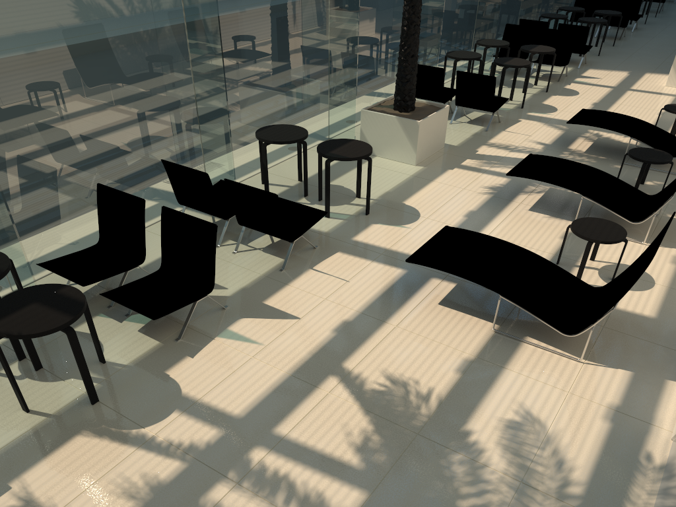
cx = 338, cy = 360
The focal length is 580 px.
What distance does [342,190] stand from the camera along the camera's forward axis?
7.93m

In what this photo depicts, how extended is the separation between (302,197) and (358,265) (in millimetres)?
1900

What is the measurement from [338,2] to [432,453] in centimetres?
706

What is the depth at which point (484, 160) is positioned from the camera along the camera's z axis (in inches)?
349

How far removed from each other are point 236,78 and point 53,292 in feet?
14.1

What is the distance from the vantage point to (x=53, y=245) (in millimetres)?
6031

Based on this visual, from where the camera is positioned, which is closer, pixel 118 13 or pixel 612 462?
pixel 612 462

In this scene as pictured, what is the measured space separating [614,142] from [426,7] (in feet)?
13.5

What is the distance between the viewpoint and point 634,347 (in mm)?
5277

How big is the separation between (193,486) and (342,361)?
173 cm

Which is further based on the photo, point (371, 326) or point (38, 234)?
point (38, 234)

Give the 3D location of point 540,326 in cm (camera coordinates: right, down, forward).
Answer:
(194, -33, 551)

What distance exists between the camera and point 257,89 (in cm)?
771

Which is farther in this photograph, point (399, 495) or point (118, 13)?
point (118, 13)

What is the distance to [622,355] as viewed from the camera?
5.18m

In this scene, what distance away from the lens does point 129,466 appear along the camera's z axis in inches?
162

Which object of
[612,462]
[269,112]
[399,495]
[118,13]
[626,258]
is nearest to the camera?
[399,495]

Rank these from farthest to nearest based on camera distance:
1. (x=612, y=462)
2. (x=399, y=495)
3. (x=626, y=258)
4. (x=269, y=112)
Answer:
(x=269, y=112) > (x=626, y=258) > (x=612, y=462) > (x=399, y=495)

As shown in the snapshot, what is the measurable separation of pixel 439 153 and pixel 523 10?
8254 millimetres

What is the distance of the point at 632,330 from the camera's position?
5484mm

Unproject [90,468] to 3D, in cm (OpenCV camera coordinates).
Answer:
(-176, 77, 410)

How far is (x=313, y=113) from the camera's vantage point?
29.3ft

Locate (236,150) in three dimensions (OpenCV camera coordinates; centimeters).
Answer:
(-137, -285, 781)
